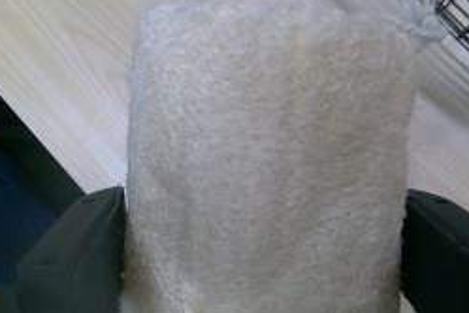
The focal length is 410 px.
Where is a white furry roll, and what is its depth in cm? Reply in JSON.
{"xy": [274, 83], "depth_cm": 6.6}
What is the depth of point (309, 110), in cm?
6.8
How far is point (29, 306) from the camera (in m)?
0.065
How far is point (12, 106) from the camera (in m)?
0.274
